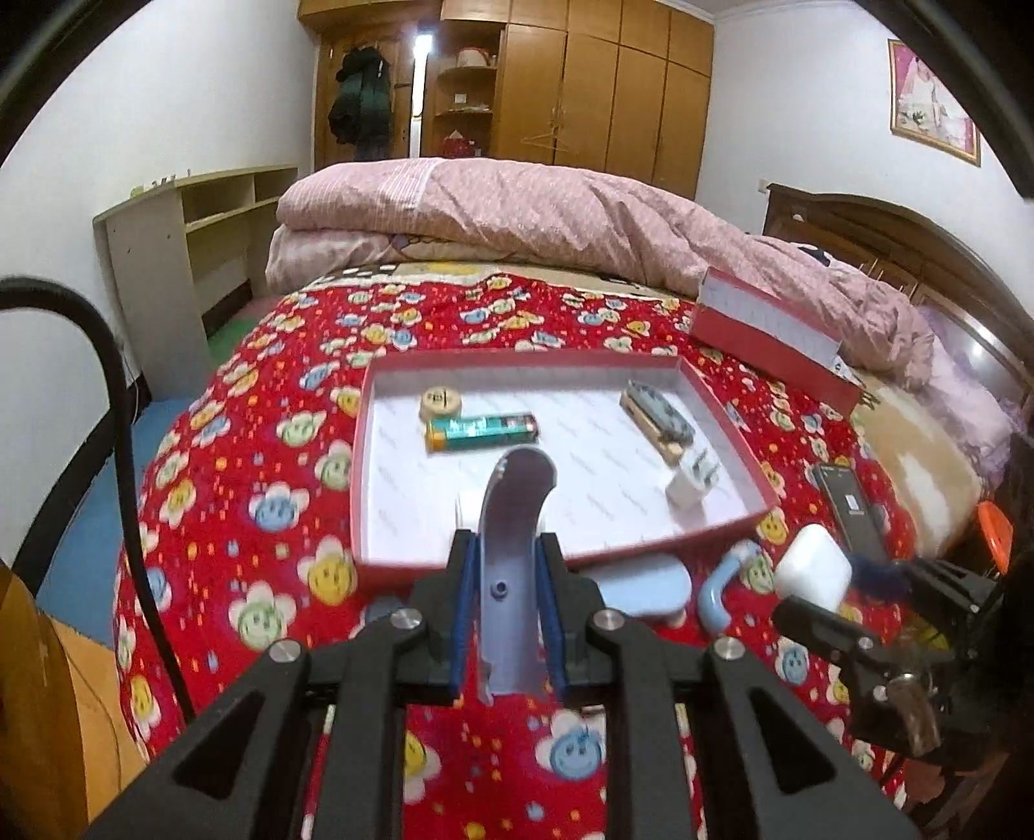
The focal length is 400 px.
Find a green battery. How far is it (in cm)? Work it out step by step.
Pixel: (493, 430)
Endpoints: (425, 436), (537, 427)
Span in pixels = √((537 − 425)² + (436 − 427)²) = 112 px
Physical span ≈ 7.9 cm
Depth = focal length × physical span ÷ span in pixels = 400 × 7.9 ÷ 112 = 28.2 cm
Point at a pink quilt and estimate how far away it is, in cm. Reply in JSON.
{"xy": [565, 217], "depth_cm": 69.0}
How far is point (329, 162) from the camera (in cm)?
242.2
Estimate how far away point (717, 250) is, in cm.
69.1
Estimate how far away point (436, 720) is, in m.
0.155
